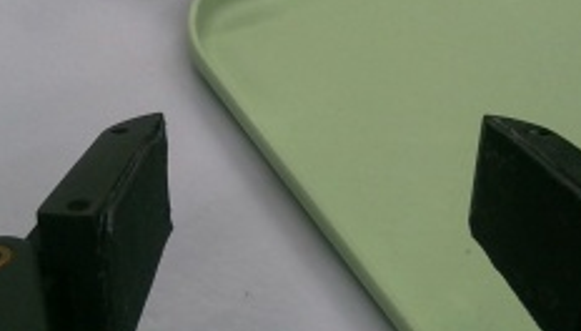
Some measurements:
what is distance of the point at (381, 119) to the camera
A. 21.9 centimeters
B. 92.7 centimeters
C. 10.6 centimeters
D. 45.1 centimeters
A.
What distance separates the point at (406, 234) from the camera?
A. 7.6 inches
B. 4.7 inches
A.
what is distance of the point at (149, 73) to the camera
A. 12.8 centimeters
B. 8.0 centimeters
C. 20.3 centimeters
C.
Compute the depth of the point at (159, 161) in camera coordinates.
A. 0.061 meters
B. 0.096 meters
B.
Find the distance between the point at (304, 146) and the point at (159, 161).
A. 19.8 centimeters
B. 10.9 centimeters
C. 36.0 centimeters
B.
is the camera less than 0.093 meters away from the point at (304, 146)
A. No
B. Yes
A.
